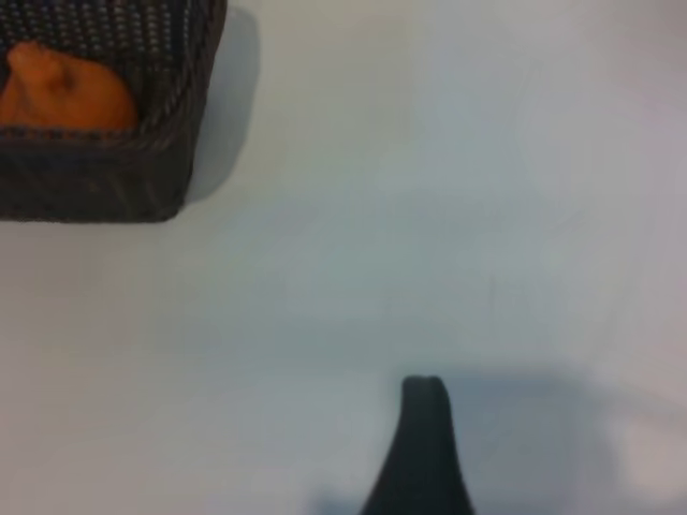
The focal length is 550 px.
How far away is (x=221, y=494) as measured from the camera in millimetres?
307

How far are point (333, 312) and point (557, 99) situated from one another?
290 mm

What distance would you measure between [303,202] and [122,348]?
0.164 metres

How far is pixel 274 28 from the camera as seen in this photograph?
541 millimetres

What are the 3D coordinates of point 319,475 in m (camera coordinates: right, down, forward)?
(-0.016, 0.129, 0.310)

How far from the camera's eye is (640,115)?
0.481 meters

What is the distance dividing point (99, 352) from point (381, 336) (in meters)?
0.187

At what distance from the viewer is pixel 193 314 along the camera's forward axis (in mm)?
379

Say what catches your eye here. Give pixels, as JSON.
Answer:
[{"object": "orange", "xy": [64, 94]}]

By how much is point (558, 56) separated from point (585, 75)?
34mm

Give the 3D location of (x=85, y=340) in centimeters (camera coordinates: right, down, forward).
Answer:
(-17.4, 6.3, 36.9)

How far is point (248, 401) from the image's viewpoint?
33.8cm

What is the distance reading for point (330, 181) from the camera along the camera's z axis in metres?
0.436

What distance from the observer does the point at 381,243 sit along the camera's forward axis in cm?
40.7

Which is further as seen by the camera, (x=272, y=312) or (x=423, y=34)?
(x=423, y=34)

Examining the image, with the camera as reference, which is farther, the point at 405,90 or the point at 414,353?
the point at 405,90

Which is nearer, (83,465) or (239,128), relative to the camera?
(83,465)

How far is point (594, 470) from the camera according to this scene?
30.9 cm
